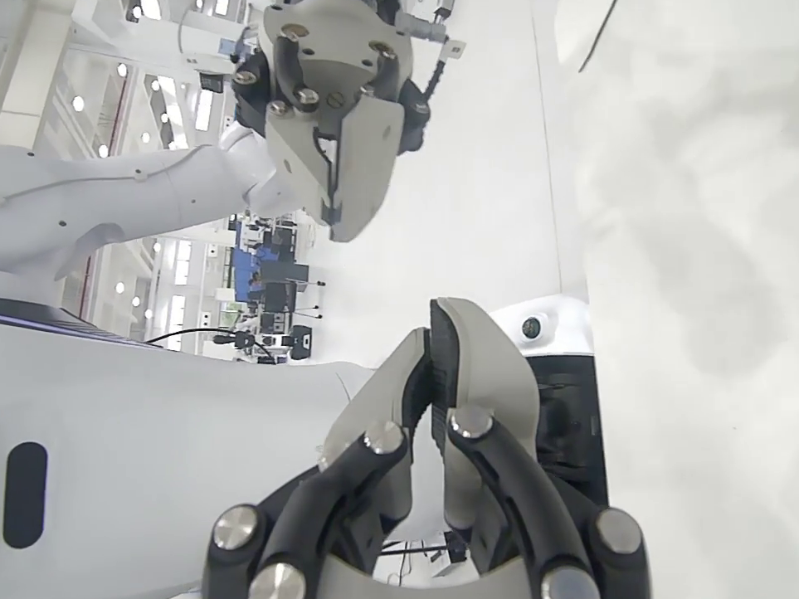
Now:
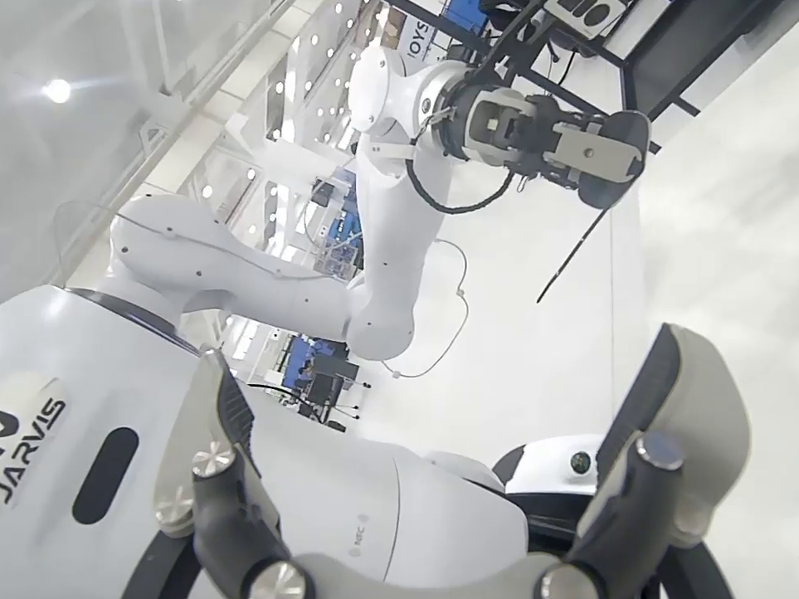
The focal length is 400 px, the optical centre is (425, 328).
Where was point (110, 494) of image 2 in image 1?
[39, 513]
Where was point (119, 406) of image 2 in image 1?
[7, 424]
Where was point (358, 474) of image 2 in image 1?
[303, 407]
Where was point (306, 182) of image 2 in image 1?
[191, 67]
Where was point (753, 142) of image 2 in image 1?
out of view
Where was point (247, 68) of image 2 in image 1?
out of view
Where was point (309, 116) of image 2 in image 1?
out of view
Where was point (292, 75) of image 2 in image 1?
out of view
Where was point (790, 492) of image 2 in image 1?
[719, 362]
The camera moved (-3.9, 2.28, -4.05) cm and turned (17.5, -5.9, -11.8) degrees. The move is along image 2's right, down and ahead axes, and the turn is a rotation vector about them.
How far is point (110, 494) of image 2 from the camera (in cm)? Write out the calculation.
In image 1: (39, 513)
Lens distortion: too large to triangulate
Depth ≈ 28.0 cm
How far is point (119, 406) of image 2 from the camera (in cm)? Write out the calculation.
In image 1: (7, 424)
Lens distortion: too large to triangulate
Depth ≈ 30.0 cm
